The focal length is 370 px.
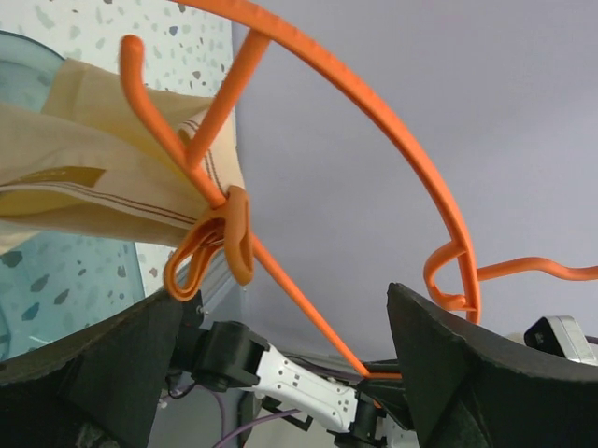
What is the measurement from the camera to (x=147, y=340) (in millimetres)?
112

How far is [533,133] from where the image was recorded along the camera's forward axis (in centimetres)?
54.7

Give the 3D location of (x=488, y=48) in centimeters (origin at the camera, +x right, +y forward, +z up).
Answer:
(26.8, 52.6, 26.2)

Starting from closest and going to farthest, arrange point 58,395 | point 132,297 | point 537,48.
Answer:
point 58,395 → point 132,297 → point 537,48

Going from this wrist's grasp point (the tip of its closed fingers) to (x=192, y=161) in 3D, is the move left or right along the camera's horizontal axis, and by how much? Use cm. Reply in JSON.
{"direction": "left", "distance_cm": 3.2}

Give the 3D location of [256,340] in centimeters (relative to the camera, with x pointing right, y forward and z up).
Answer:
(-6.6, 49.5, -15.4)

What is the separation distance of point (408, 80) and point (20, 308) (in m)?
0.579

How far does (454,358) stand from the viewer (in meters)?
0.083

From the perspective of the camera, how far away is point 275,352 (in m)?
0.507

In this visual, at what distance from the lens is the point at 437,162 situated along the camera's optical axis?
23.97 inches

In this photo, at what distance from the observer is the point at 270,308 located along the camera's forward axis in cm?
84.0

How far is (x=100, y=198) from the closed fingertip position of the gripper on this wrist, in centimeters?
8.7

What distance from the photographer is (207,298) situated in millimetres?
652

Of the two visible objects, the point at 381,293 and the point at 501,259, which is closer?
the point at 501,259

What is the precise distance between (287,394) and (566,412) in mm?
503

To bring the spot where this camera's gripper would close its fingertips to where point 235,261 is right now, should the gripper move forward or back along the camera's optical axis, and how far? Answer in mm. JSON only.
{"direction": "back", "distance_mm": 22}

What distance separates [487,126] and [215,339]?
0.514 meters

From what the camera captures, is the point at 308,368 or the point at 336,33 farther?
the point at 308,368

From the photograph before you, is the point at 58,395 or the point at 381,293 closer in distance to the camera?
the point at 58,395

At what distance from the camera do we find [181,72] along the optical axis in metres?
0.500

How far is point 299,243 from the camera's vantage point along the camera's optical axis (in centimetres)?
75.1

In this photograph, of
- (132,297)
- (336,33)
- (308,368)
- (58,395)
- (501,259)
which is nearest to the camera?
(58,395)

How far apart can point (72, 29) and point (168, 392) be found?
48.2 cm

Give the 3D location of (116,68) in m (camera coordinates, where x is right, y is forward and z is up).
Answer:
(-0.203, 0.388, 0.170)

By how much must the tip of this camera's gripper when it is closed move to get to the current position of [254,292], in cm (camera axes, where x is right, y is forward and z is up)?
(-10.7, 68.8, -12.6)

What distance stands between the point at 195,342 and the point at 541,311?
23.73 inches

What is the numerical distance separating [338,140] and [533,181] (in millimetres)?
322
